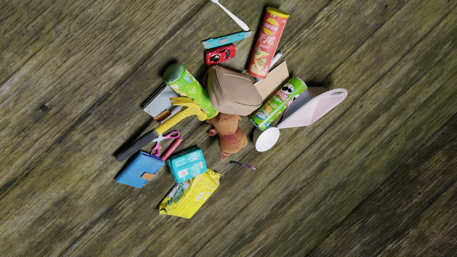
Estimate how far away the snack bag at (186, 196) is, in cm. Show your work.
Opposite edges: (211, 169), (169, 215)
Real size across the view: about 24.2 cm
Size in pixels = sqrt((211 - 169)^2 + (215 - 169)^2) = 62 px
Focal length: about 330 px
Depth = focal length * real size / size in pixels = 330 * 24.2 / 62 = 128.8 cm
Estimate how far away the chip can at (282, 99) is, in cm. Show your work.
Opposite edges: (255, 125), (302, 80)
Real size across the view: about 24.5 cm
Size in pixels = sqrt((302 - 255)^2 + (125 - 80)^2) = 65 px
Depth = focal length * real size / size in pixels = 330 * 24.5 / 65 = 124.4 cm
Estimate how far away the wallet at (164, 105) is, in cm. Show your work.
Opposite edges: (176, 93), (153, 118)
Real size across the view: about 10.4 cm
Size in pixels = sqrt((176 - 153)^2 + (118 - 93)^2) = 34 px
Depth = focal length * real size / size in pixels = 330 * 10.4 / 34 = 100.9 cm
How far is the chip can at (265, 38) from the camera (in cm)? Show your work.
Opposite edges: (278, 9), (254, 77)
Real size across the view: about 22.8 cm
Size in pixels = sqrt((278 - 254)^2 + (77 - 9)^2) = 72 px
Depth = focal length * real size / size in pixels = 330 * 22.8 / 72 = 104.5 cm
